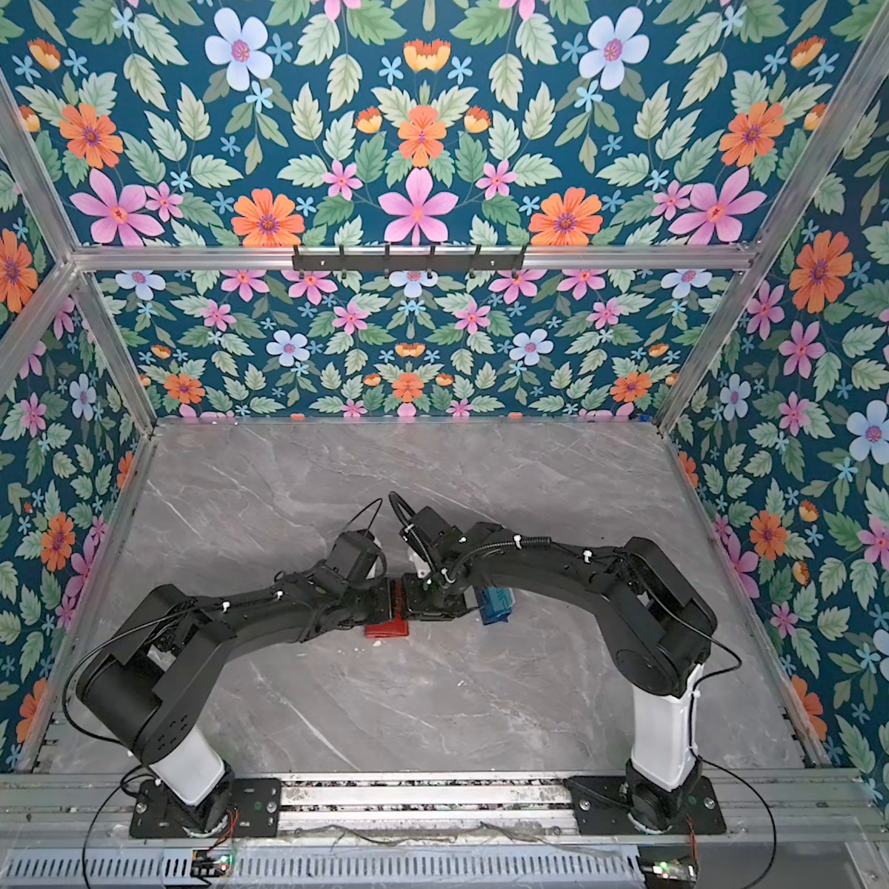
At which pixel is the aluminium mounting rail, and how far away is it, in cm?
(335, 810), 76.9 cm
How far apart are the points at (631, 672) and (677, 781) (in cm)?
20.4
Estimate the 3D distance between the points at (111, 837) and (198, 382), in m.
0.829
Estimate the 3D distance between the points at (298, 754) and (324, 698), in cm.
8.5
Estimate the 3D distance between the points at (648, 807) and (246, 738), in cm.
55.3
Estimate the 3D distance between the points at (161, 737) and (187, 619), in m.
0.101
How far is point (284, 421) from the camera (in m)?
1.256
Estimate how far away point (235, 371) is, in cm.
116.8
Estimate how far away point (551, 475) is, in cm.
113.8
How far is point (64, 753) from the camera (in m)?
0.813
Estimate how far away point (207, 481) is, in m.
1.139
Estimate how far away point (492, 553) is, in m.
0.662
